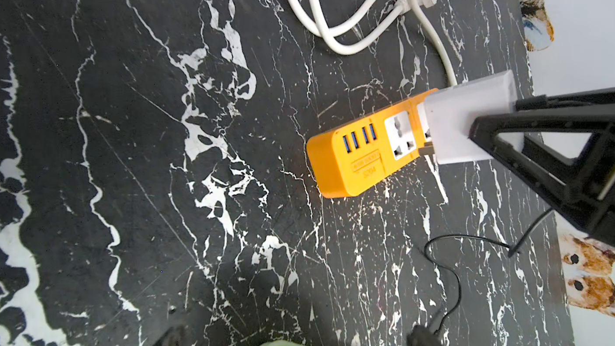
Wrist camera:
Question: Would choosing the white charger block at pixel (481, 97) be an error if the request was for whichever of the white charger block at pixel (481, 97) and the orange power strip is further left in the image?
A) no B) yes
Answer: B

Question: Moving a pointer leftward across the image, is the white charger block at pixel (481, 97) reached after the orange power strip?
A) no B) yes
Answer: A

Question: If each object's y is its pixel distance from the top edge of the image, which is farther from zero, the orange power strip or the white charger block at pixel (481, 97)?
A) the orange power strip B) the white charger block
Answer: A

Question: If you convert top-origin pixel y to y-up coordinates using y' = height - y, which has the larger y', the white charger block at pixel (481, 97) or the orange power strip?
A) the orange power strip B) the white charger block
Answer: B

